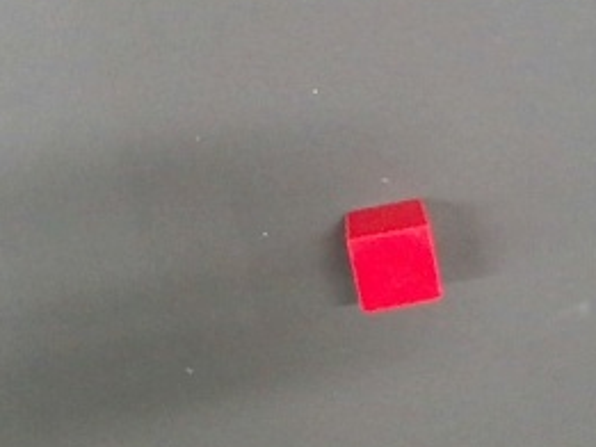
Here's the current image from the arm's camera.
I'd like to know the width of the red cube @ (393, 258).
Options: 0.061 m | 0.022 m | 0.101 m | 0.037 m
0.037 m
Depth estimate for the red cube @ (393, 258), please.
Options: 0.377 m | 0.565 m
0.377 m
